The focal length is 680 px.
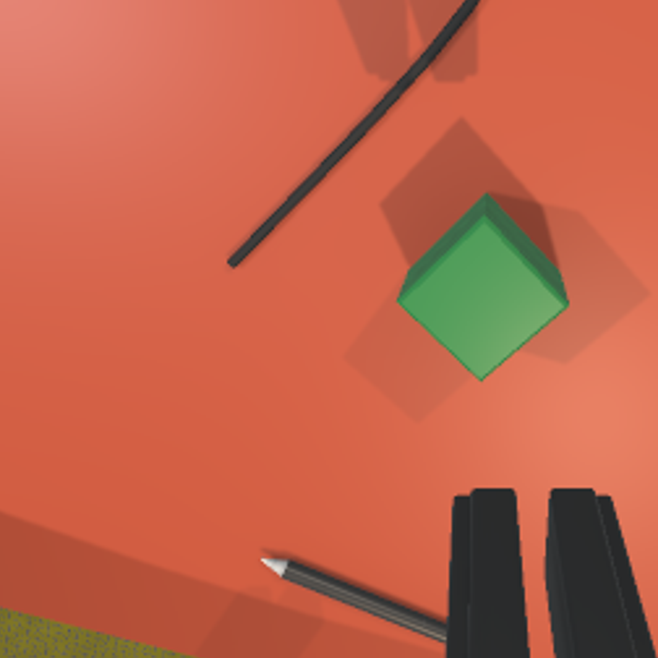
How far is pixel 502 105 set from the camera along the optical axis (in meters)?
0.206

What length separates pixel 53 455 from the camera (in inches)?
11.46

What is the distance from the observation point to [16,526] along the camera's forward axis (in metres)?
0.310

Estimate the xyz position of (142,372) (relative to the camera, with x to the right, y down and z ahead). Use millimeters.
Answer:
(-65, 17, 268)

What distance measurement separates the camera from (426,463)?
0.841ft

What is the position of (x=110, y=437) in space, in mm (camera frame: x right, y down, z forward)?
(-81, 44, 282)

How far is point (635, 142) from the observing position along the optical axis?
200 mm

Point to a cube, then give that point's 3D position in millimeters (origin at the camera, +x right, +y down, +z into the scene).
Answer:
(484, 288), at (44, -11, 191)

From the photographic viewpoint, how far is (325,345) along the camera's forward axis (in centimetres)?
24.8

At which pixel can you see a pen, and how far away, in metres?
[359, 599], 0.279 metres

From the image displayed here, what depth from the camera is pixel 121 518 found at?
0.974 feet

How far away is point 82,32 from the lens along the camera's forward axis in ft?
0.750
